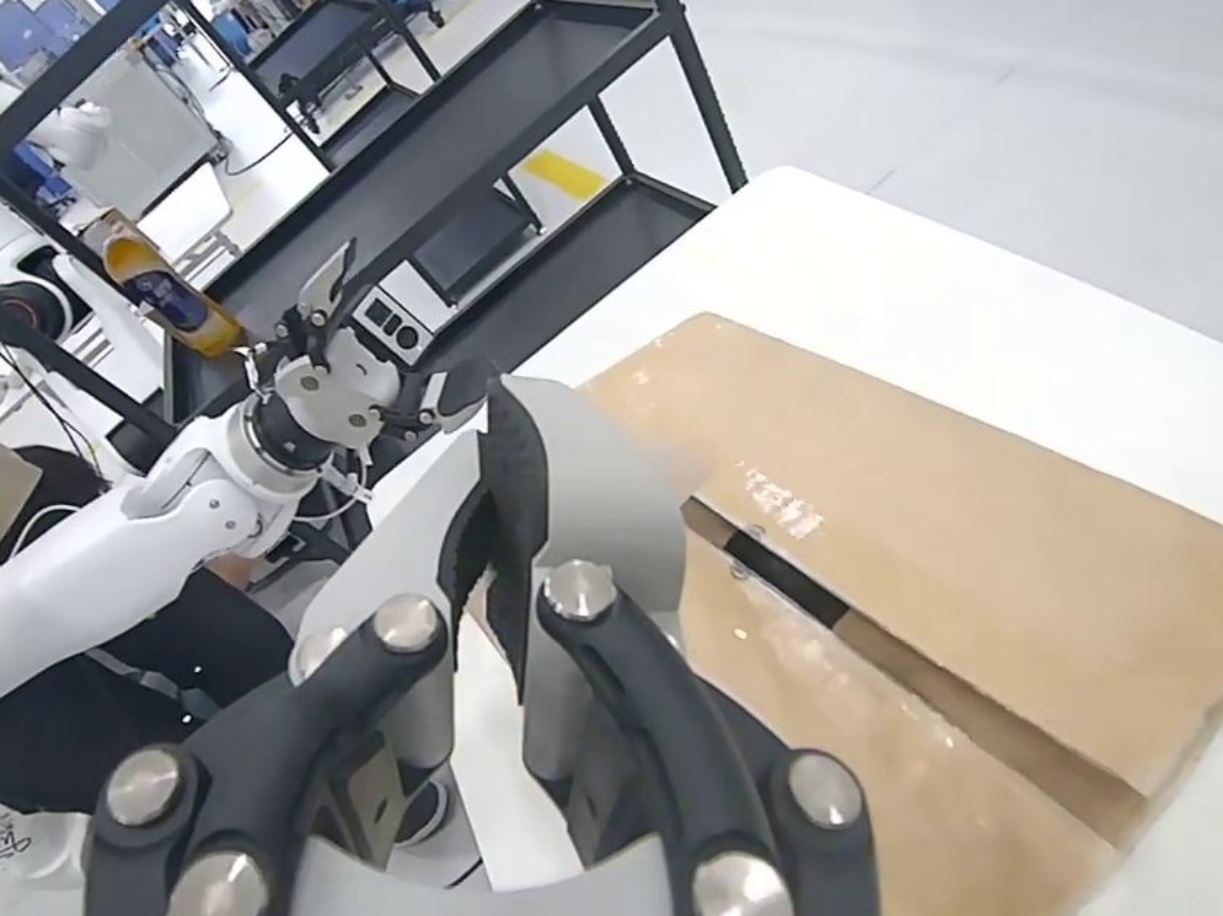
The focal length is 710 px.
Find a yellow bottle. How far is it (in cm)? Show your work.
Location: (144, 276)
Edges: (92, 225), (227, 350)
Span in pixels = √((227 - 92)² + (350 - 225)²) = 184 px
Real span ≈ 21.8 cm
Distance from the camera = focal length × real span / span in pixels = 710 × 21.8 / 184 = 84.1 cm
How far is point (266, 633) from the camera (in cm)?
99.7
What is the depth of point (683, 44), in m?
0.823
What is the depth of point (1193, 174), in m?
1.050
